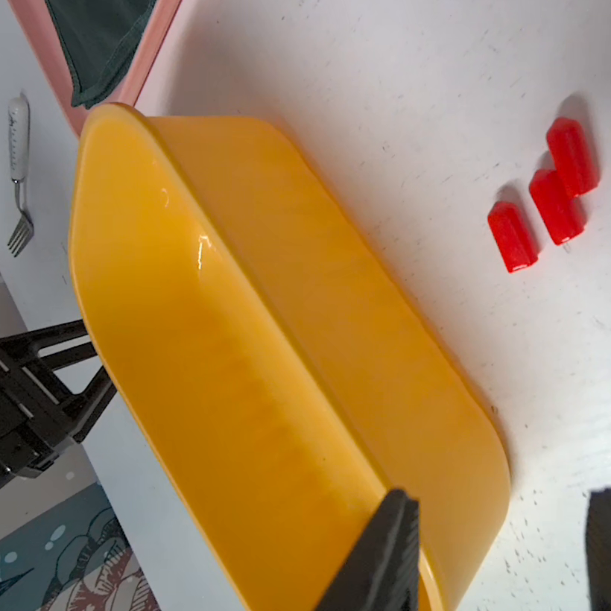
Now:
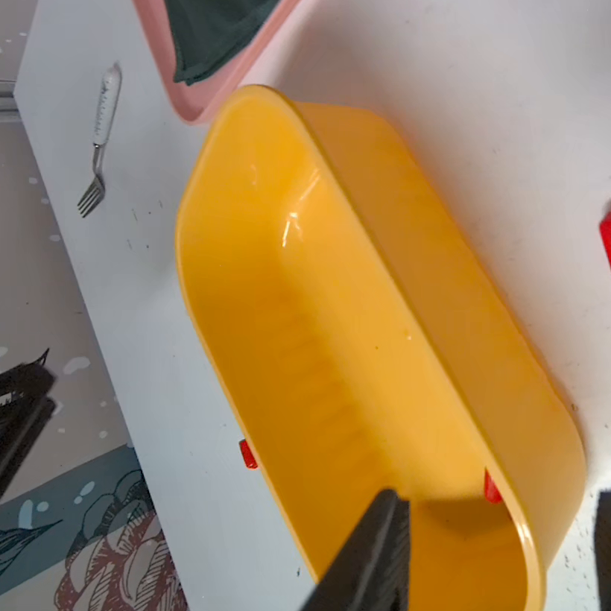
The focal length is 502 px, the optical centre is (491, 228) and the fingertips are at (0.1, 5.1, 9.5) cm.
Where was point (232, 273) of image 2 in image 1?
[137, 308]
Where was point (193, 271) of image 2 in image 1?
[94, 311]
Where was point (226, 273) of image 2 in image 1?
[130, 308]
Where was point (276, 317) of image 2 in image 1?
[191, 347]
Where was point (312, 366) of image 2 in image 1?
[237, 393]
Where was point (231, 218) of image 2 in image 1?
[126, 247]
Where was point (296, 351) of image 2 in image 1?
[218, 379]
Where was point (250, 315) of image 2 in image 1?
[163, 349]
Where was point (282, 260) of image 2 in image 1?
[199, 284]
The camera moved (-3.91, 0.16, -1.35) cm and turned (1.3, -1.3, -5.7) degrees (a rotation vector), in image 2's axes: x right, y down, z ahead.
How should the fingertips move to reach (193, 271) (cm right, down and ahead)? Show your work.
Same point in image 1: (94, 311)
Lens distortion: small
Without the rotation = (94, 311) rotated by (-1.3, 1.3, 5.7) degrees = (104, 282)
Parallax in x = 104 − 193 = -89 px
Pixels from centre = 104 − 491 = -387 px
Depth = (focal length × move right − pixels from centre × move ahead) ÷ parallax = (502 × (-3.91) − (-387) × (-1.35)) ÷ (-89) = (-1962.82 − 522.45) ÷ (-89) = -2485.27 ÷ (-89) = 27.9 cm
Right of the camera ≈ -16.6 cm
Down from the camera ≈ 2.2 cm
From the fingertips = (right, down, depth) − fingertips = (-16.6, 2.2, 27.9) − (0.1, 5.1, 9.5) = (-16.7, -2.9, 18.4) cm
Between the fingers? no
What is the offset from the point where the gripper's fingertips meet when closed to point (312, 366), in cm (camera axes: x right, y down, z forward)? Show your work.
Same point in image 1: (237, 393)
Lens distortion: small
Without the rotation = (237, 393) rotated by (-1.3, 1.3, 5.7) degrees = (234, 378)
Parallax in x = 234 − 312 = -78 px
Pixels from centre = 234 − 491 = -257 px
Depth = (focal length × move right − pixels from centre × move ahead) ÷ parallax = (502 × (-3.91) − (-257) × (-1.35)) ÷ (-78) = (-1962.82 − 346.95) ÷ (-78) = -2309.77 ÷ (-78) = 29.6 cm
Right of the camera ≈ -10.6 cm
Down from the camera ≈ 7.6 cm
From the fingertips = (right, down, depth) − fingertips = (-10.6, 7.6, 29.6) − (0.1, 5.1, 9.5) = (-10.7, 2.5, 20.1) cm
Between the fingers? no
